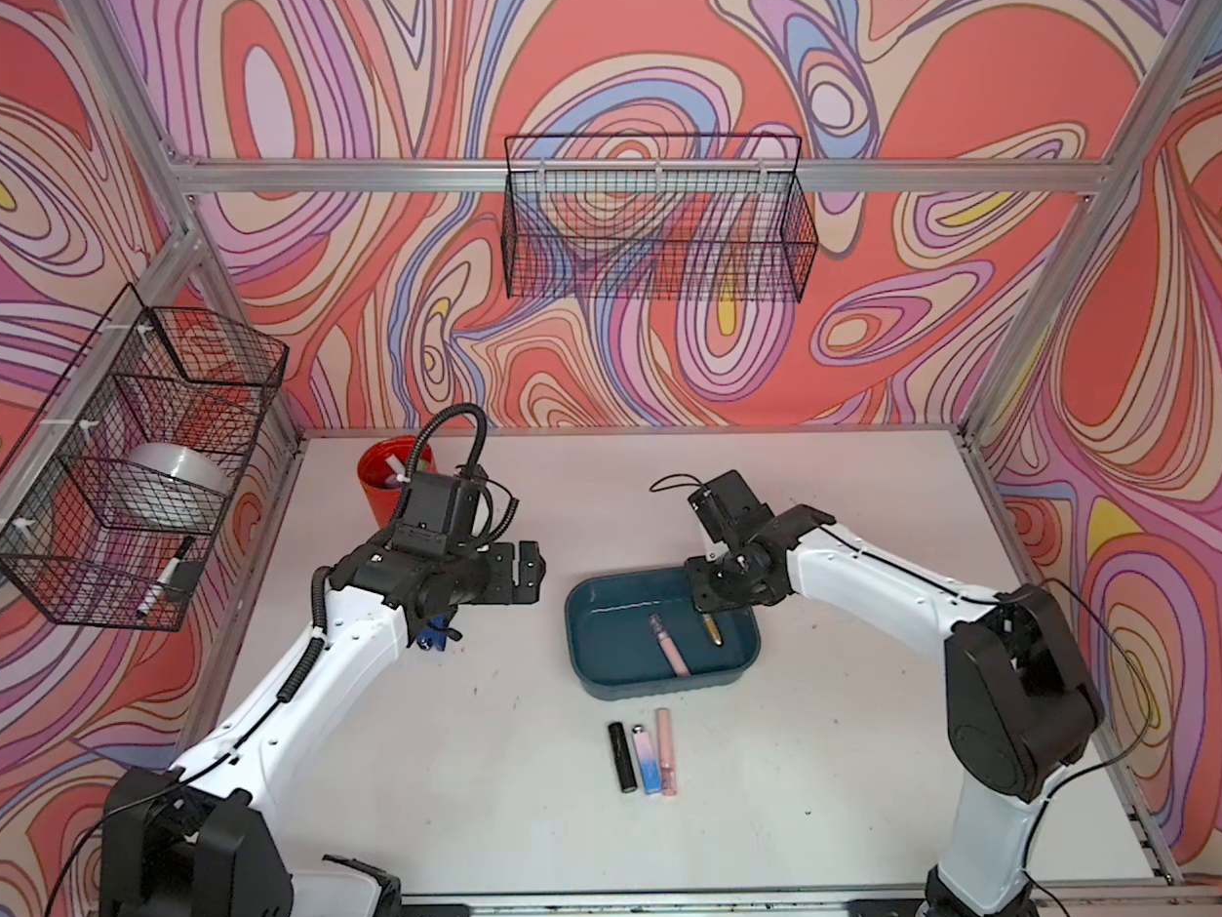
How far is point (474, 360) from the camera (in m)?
1.155
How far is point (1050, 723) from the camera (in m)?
0.502
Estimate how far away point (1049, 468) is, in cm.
107.7
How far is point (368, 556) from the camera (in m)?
0.586
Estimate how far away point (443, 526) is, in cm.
63.2
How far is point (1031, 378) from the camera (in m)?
1.114
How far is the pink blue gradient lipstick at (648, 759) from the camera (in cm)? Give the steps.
Endpoints: (640, 723), (656, 795)
Real size ≈ 8.4 cm
Size in the image = √((656 - 640)² + (795 - 723)²) = 74 px
Focal length ≈ 710 px
Distance from the camera = focal length × real size / size in the image = 710 × 8.4 / 74 = 80.6 cm
